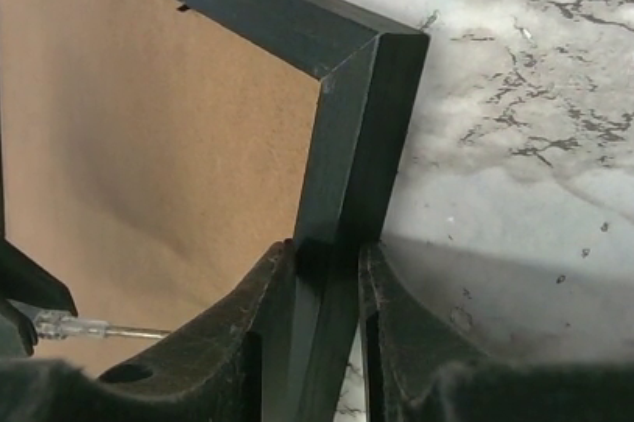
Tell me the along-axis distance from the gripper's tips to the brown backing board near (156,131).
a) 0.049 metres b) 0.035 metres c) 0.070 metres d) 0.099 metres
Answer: c)
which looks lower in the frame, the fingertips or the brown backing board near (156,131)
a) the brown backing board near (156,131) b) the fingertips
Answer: b)
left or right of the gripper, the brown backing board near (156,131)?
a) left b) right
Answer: a)
